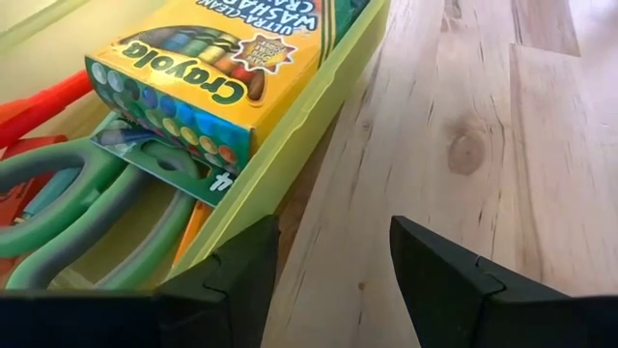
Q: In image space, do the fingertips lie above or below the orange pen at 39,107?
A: below
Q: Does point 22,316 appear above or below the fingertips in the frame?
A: below
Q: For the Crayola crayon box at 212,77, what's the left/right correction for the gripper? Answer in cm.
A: left 4.6 cm
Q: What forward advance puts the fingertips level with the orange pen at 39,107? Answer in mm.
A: 44 mm
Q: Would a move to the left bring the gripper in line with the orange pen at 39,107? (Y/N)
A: Y
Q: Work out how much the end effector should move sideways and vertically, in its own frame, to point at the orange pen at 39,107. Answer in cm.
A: left 13.3 cm and up 3.7 cm
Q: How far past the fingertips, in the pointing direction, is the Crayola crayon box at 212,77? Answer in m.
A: 0.023 m
